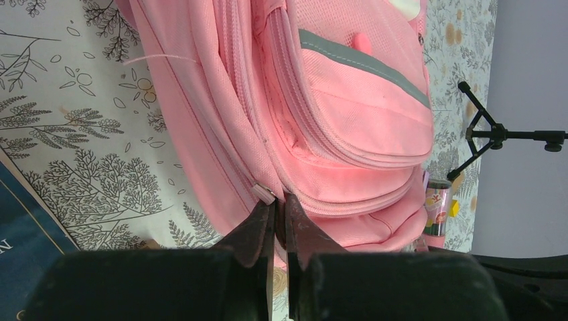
camera to pixel column 392, row 23 distance pls
A rough figure will do. -> 23 centimeters
From where this photo was taken, how far away is pixel column 511, row 287? A rough figure will do. -> 21 centimeters
What's the z-distance of pixel column 352, row 270 from the camera? A rough figure will do. -> 3 centimeters
Estimate the true distance between pixel column 487, row 261 and pixel column 78, row 147. A rough figure will do. -> 32 centimeters
Looking at this photo, what's the depth of pixel column 356, row 197? A rough figure will do. -> 19 centimeters
Of the two, pixel column 487, row 261 and pixel column 78, row 147, which is closest to the camera? -> pixel column 78, row 147
